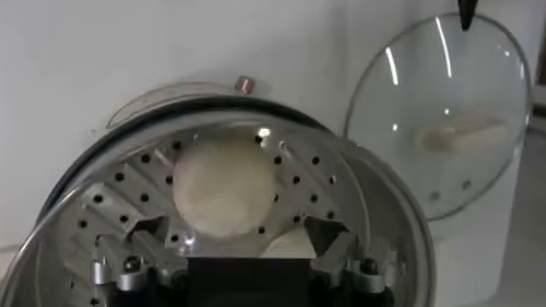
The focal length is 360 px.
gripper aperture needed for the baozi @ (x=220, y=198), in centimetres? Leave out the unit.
7.2
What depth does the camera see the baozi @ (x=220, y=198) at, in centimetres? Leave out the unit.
24.1
